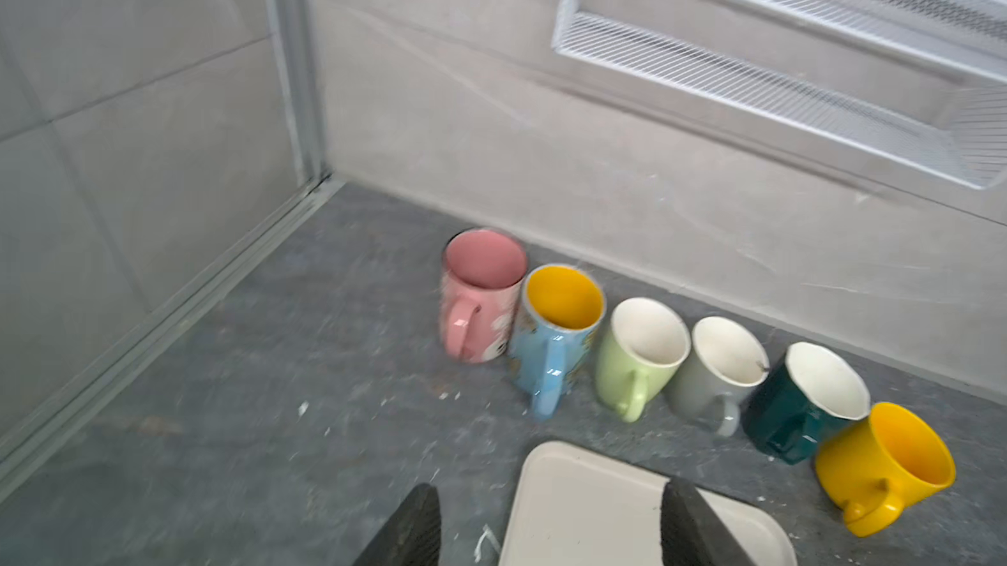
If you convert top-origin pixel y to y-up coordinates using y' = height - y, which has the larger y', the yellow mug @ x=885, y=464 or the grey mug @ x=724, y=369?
The grey mug

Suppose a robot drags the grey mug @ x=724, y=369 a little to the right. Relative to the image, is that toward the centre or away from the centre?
Away from the centre

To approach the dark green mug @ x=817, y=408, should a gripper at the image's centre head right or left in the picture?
Right

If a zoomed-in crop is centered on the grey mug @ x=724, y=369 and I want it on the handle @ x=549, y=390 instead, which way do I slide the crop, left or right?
Left

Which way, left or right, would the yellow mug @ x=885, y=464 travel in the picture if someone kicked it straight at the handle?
Left

